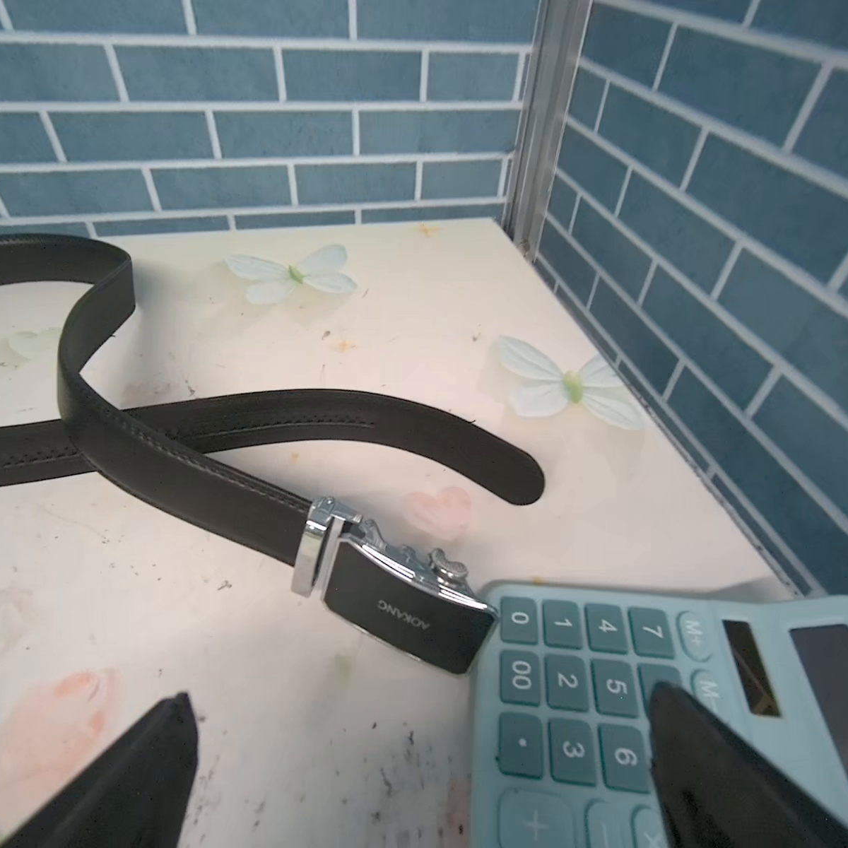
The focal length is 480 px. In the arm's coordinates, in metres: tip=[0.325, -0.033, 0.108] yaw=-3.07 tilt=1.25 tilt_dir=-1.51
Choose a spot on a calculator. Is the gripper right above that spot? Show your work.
Calculator: at (569, 660)
Going straight down, the gripper lands at: (393, 806)
Offset right in the image ≈ 0.067 m
Offset up in the image ≈ 0.043 m
Image right, in the arm's axes = (cos(yaw), sin(yaw)) = (cos(-3.07), sin(-3.07)) = (-0.997, -0.072)
Image up, in the arm's axes = (-sin(yaw), cos(yaw)) = (0.072, -0.997)
Move = offset right × image right + offset up × image up = 0.067 × (-0.997, -0.072) + 0.043 × (0.072, -0.997) = (-0.064, -0.048) m
Goal = tip + move = (0.325, -0.033) + (-0.064, -0.048) = (0.261, -0.081) m
Length of the move = √((-0.064)² + (-0.048)²) = 0.080 m
Lined up (within 0.02 m)? 0.080 ≥ 0.02, so no
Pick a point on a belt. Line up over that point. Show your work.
Belt: at (237, 422)
Going straight down, the gripper lands at: (393, 806)
Offset right in the image ≈ -0.093 m
Offset up in the image ≈ 0.160 m
Image right, in the arm's axes = (cos(yaw), sin(yaw)) = (cos(-3.07), sin(-3.07)) = (-0.997, -0.072)
Image up, in the arm's axes = (-sin(yaw), cos(yaw)) = (0.072, -0.997)
Move = offset right × image right + offset up × image up = -0.093 × (-0.997, -0.072) + 0.160 × (0.072, -0.997) = (0.104, -0.153) m
Goal = tip + move = (0.325, -0.033) + (0.104, -0.153) = (0.429, -0.186) m
Length of the move = √(0.104² + (-0.153)²) = 0.185 m
Lined up already (within 0.02 m)? 0.185 ≥ 0.02, so no
